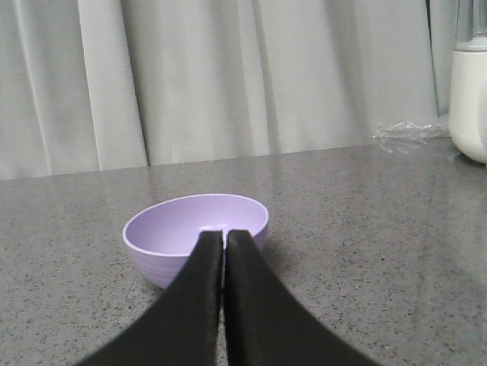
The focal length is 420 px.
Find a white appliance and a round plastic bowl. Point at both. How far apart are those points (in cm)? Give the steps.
White appliance: pixel (474, 123), depth ~ 59.1 cm
Round plastic bowl: pixel (160, 237), depth ~ 42.9 cm
Gap across the image ~ 42.9 cm
Depth gap = 59.1 - 42.9 = 16.2 cm
Straight-line distance = sqrt(gap across the image**2 + depth gap**2) = sqrt(42.9**2 + 16.2**2) = 45.9 cm
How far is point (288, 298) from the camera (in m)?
0.083
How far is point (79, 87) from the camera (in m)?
0.801
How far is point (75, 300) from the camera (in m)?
0.391
